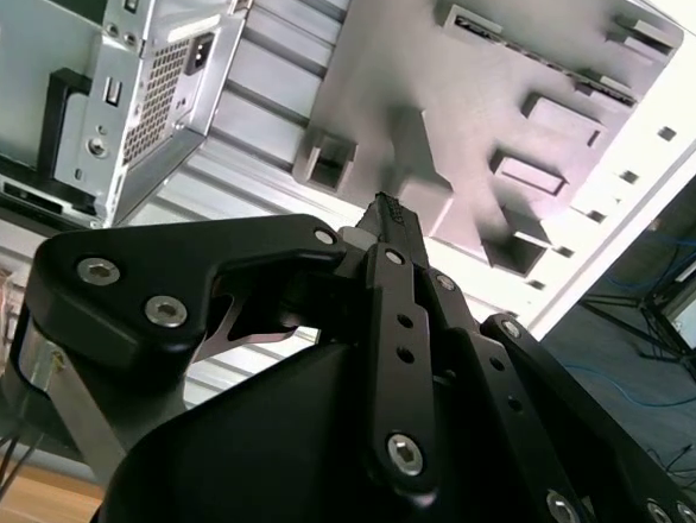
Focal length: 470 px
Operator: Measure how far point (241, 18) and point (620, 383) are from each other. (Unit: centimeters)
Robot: 175.4
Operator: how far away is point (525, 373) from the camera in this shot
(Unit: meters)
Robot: 0.112
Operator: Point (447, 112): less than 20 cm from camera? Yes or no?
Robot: No.
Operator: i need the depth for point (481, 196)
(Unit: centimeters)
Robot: 37.6
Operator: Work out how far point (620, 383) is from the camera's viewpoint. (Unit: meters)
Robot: 1.614
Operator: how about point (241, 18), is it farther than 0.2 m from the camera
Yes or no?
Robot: Yes.
